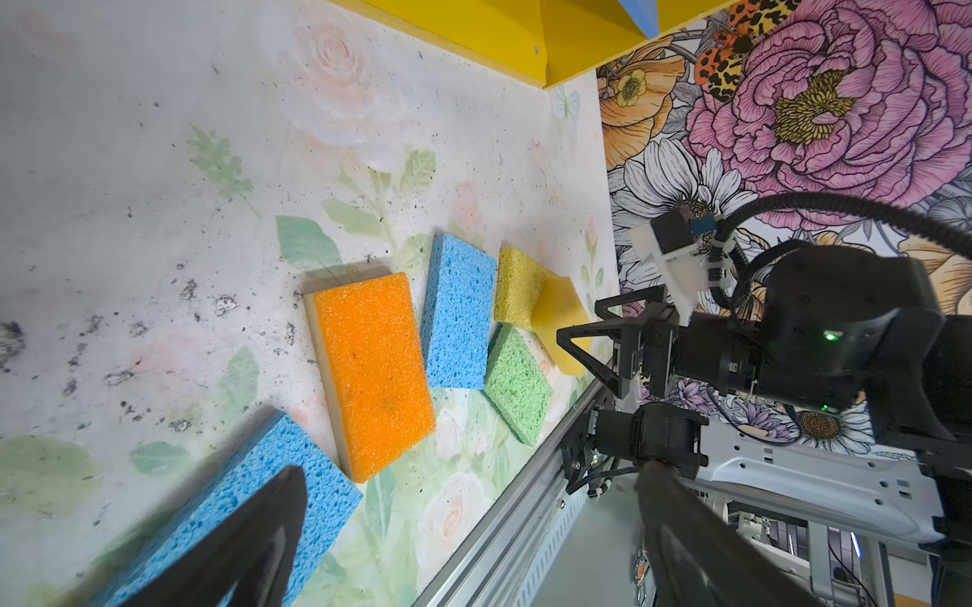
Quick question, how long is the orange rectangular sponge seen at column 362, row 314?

About 4.6 in.

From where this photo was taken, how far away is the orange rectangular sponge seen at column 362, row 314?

About 8.7 in from the camera.

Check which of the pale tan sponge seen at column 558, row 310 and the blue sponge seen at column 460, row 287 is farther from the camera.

The pale tan sponge is further away.

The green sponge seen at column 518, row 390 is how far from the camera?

It's roughly 14.1 in from the lens.

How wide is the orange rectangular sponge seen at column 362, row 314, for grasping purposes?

My estimate is 2.7 in.

